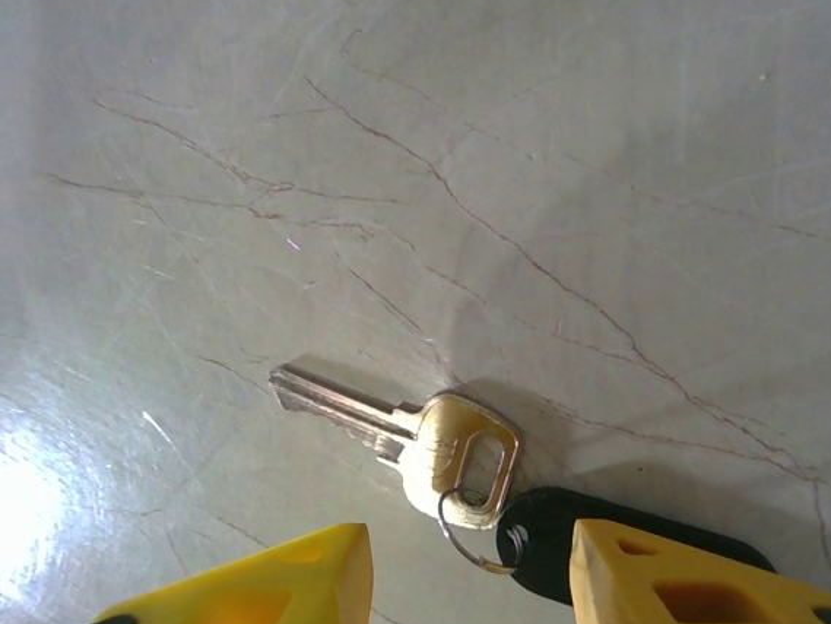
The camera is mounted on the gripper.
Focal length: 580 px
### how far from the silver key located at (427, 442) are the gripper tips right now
The silver key located at (427, 442) sits 0.9 in from the gripper's fingertips.

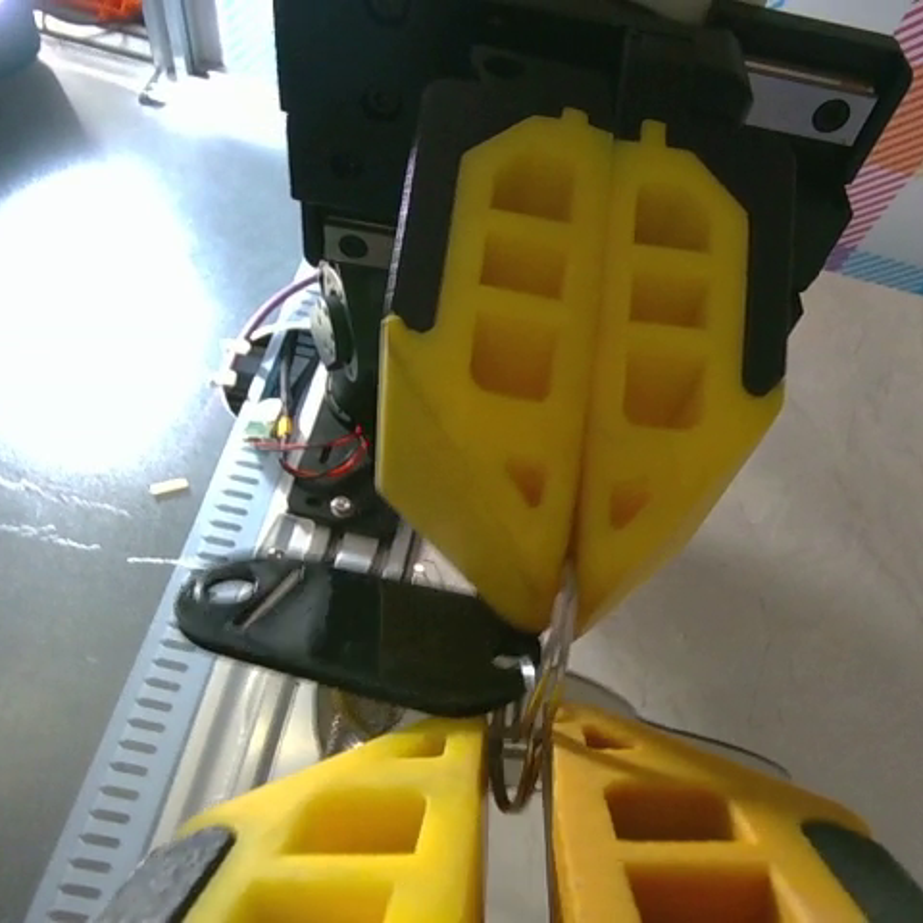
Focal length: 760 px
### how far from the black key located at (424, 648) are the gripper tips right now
The black key located at (424, 648) sits 0.7 in from the gripper's fingertips.

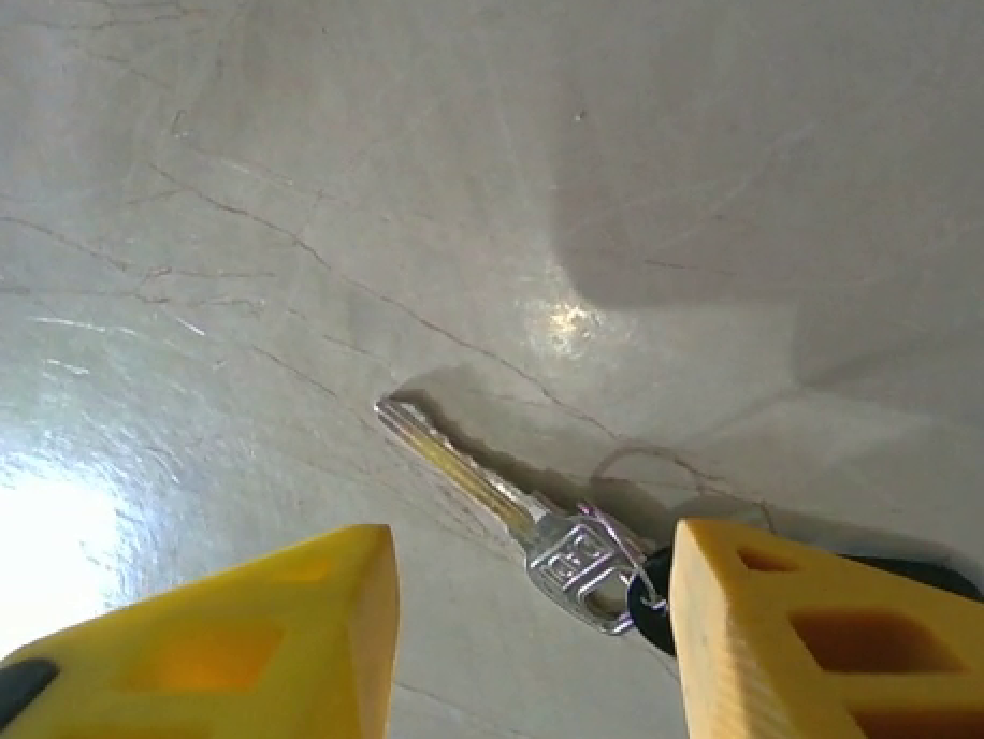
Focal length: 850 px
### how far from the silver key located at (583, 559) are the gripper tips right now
The silver key located at (583, 559) sits 1.7 in from the gripper's fingertips.

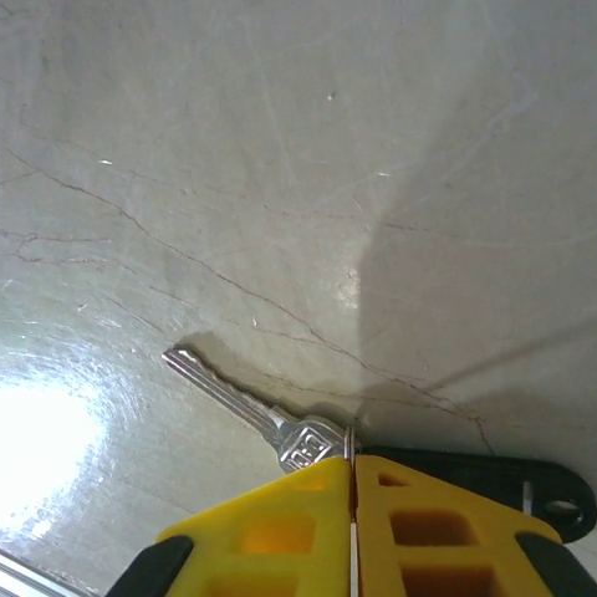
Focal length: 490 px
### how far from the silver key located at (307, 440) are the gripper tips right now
The silver key located at (307, 440) sits 0.6 in from the gripper's fingertips.

